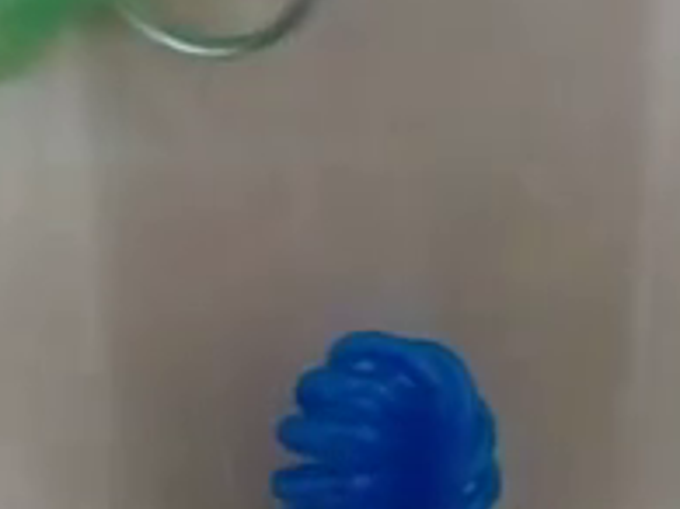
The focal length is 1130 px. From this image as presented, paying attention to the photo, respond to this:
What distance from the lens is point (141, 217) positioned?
100 millimetres

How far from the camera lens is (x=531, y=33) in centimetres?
10.2

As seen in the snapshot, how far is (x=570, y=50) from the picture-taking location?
0.335 feet

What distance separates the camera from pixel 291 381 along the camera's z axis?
0.105 m

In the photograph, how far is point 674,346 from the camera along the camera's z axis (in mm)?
109

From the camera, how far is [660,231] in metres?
0.107

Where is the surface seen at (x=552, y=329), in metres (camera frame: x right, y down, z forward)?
(0.019, 0.007, 0.107)

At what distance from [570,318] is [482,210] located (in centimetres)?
1.3

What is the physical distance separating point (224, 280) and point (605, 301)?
0.035m

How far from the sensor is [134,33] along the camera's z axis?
0.097m

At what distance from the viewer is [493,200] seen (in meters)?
0.104

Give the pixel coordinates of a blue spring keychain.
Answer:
(385,465)

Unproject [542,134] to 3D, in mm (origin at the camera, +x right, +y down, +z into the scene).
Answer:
(17, -10, 103)

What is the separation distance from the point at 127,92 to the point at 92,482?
0.036 metres

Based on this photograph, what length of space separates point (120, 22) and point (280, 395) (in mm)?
36
